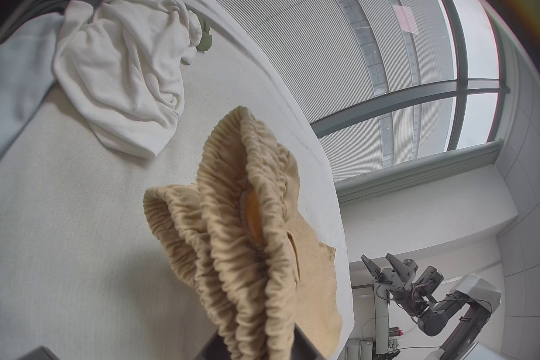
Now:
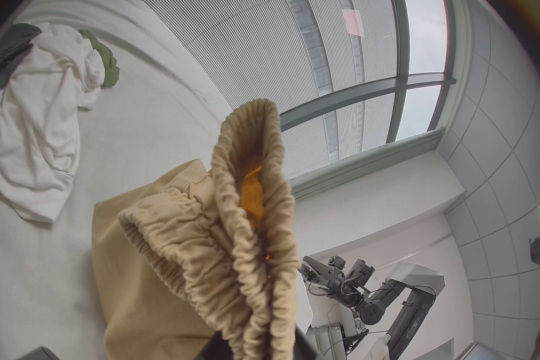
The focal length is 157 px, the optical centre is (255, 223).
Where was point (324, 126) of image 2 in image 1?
[379, 128]
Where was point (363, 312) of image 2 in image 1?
[427, 321]
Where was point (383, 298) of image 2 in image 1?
[448, 309]
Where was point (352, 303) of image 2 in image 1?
[417, 311]
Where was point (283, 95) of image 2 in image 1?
[338, 92]
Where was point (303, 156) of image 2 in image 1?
[358, 158]
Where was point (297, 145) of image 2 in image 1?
[352, 145]
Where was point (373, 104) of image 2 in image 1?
[430, 109]
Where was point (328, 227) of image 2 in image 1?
[377, 235]
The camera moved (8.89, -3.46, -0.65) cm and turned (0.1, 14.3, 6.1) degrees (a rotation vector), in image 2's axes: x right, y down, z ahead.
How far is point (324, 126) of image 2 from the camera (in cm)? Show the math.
Same point in image 1: (379, 128)
Lens distortion: too large to triangulate
Estimated depth: about 125.6 cm
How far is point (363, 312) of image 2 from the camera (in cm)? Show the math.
Same point in image 1: (427, 321)
Lens distortion: too large to triangulate
Estimated depth: about 30.3 cm
